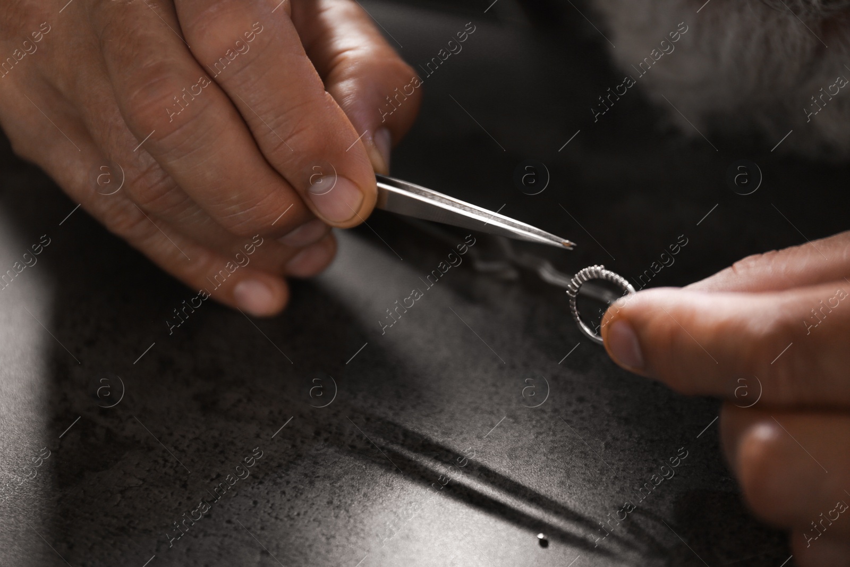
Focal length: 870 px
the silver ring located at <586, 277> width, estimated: 0.017m
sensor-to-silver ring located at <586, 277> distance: 0.222m
